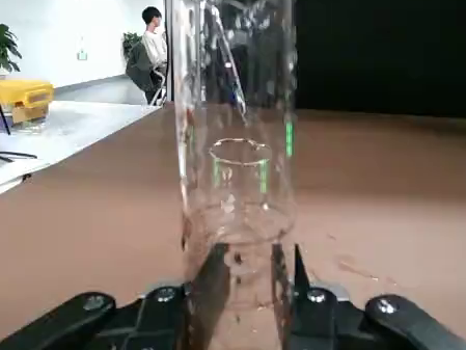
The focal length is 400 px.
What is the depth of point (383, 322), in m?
0.10
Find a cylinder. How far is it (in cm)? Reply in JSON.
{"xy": [234, 29], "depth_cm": 10.6}
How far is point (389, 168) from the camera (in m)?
0.76
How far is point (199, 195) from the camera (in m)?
0.11
